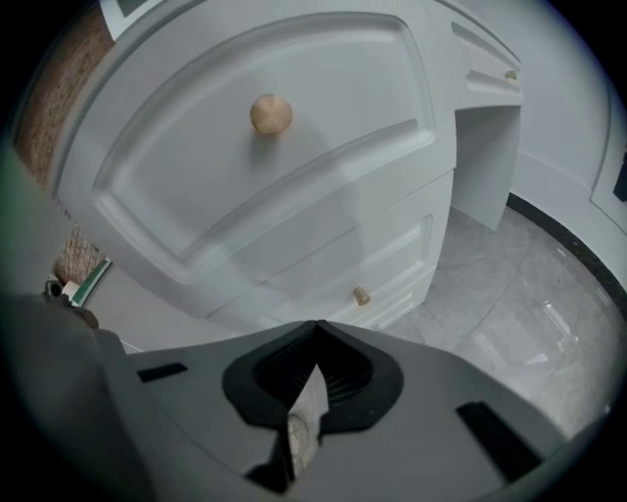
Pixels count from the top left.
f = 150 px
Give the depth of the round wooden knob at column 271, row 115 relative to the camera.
About 5.4 cm.

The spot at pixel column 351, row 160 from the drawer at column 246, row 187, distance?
I'd say 7.5 cm.

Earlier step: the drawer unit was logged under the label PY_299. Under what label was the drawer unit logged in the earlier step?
The drawer unit was logged under the label PY_299.

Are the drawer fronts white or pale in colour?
Yes, the drawer fronts are a pale white.

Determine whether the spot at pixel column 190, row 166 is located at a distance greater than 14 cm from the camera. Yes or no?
no

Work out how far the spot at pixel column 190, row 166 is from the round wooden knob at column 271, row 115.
Somewhere around 5.7 cm.

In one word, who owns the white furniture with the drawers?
Unknown

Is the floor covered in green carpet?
No, the floor is grey and shiny, with a tile-like look.

